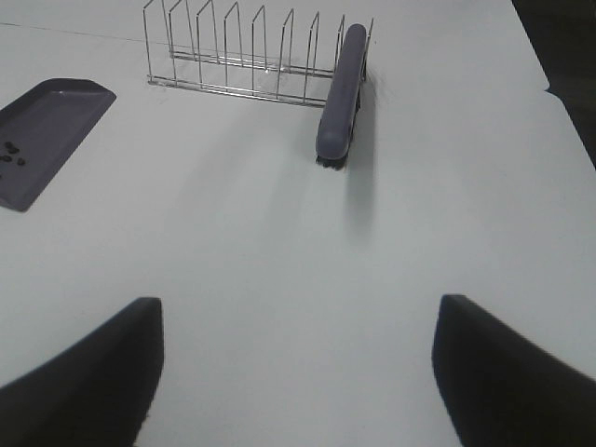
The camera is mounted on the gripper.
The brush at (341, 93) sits 0.38 meters from the gripper's fingertips.
